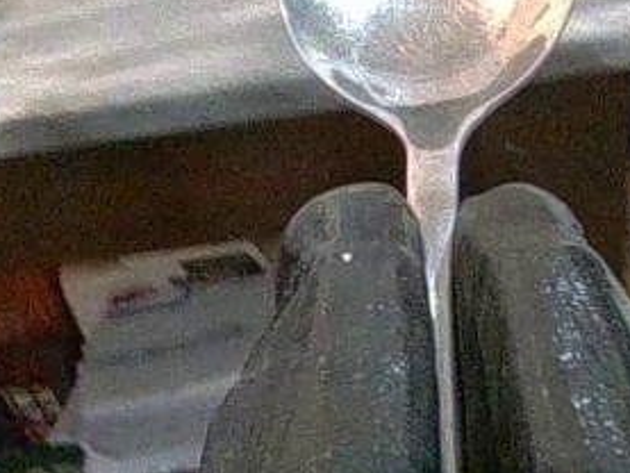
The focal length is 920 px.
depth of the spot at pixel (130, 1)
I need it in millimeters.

407 mm.

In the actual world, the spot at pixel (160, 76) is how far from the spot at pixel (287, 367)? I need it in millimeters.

286 mm.

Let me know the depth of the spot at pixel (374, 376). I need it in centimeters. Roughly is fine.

6 cm.

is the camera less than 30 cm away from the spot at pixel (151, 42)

No.

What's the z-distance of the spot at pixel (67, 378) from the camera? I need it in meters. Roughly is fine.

1.09 m.

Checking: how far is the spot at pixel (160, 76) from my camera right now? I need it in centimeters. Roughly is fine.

34 cm.

